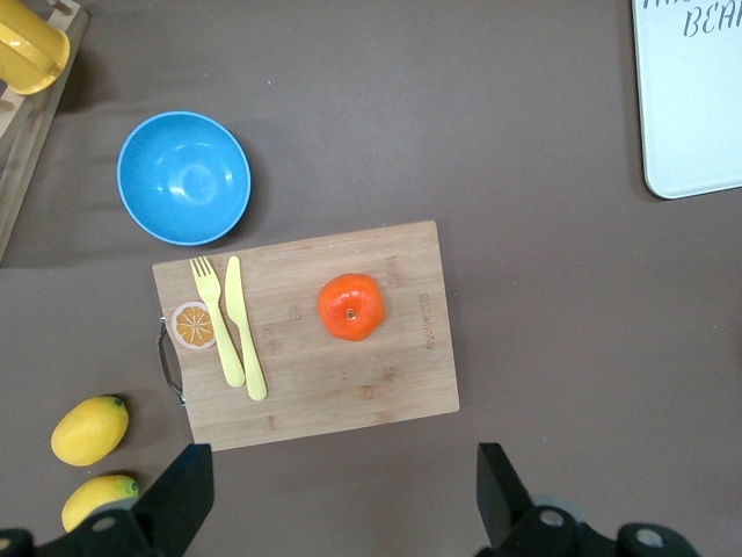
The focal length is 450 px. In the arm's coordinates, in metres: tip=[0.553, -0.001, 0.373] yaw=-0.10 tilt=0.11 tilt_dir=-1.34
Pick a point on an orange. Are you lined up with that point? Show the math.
Orange: at (350, 306)
Where the gripper would land: (354, 286)
Offset right in the picture ~ -0.004 m
Offset up in the picture ~ -0.020 m
Picture right, in the arm's axes = (cos(yaw), sin(yaw)) = (cos(-0.10), sin(-0.10)) = (0.995, -0.100)
Picture up, in the arm's axes = (-sin(yaw), cos(yaw)) = (0.100, 0.995)
Move = offset right * picture right + offset up * picture up = -0.004 * (0.995, -0.100) + (-0.020) * (0.100, 0.995) = (-0.006, -0.019) m
Target = tip + move = (0.553, -0.001) + (-0.006, -0.019) = (0.547, -0.020) m
Distance to move = sqrt((-0.006)**2 + (-0.019)**2) = 0.01992 m
Lined up (within 0.02 m)? 0.01992 < 0.02, so yes
